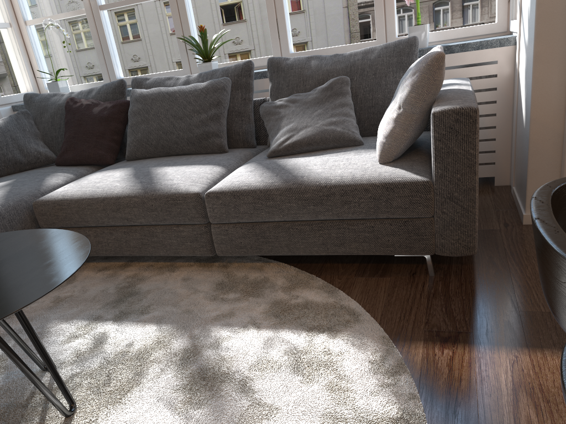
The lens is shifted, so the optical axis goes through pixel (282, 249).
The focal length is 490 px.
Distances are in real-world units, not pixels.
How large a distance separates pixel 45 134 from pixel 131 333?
6.46ft

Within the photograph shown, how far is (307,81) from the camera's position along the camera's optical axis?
8.56ft

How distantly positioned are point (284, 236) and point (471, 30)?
184cm

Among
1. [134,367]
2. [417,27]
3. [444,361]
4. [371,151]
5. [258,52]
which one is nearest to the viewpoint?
[444,361]

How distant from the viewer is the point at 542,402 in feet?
4.09

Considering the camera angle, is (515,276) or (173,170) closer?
(515,276)

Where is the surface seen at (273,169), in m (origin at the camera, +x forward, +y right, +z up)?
(2.18, -0.04, 0.36)

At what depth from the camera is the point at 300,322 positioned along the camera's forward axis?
176 cm

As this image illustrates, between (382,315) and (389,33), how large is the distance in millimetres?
2034

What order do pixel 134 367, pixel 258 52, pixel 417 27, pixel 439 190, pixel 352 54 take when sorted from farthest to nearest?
1. pixel 258 52
2. pixel 417 27
3. pixel 352 54
4. pixel 439 190
5. pixel 134 367

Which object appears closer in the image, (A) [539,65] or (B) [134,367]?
(B) [134,367]

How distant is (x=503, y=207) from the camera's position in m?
2.54

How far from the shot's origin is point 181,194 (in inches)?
84.5

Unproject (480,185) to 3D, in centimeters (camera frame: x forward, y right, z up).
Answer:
(293, 119, 38)

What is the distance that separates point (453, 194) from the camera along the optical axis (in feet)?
5.85

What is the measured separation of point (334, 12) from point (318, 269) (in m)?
56.7

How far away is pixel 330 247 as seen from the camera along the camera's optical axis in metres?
2.01

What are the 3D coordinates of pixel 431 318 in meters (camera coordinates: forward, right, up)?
(1.68, 0.51, -0.24)

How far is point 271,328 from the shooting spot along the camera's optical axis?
1740mm

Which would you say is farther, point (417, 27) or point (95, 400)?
point (417, 27)

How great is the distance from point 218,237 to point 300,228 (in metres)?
0.38

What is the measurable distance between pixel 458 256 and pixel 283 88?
51.7 inches

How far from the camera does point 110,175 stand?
2559mm
